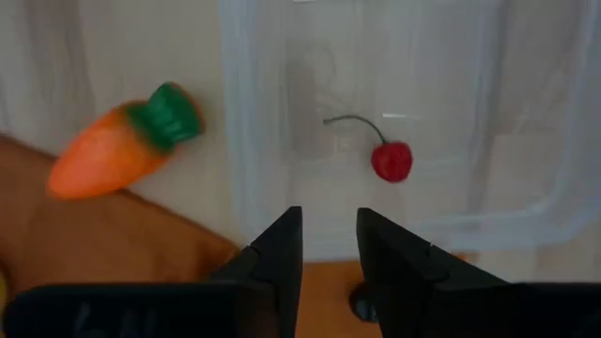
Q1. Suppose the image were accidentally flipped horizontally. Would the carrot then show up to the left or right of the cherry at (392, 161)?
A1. right

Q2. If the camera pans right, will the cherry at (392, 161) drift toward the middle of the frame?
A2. yes

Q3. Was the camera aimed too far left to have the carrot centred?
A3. no

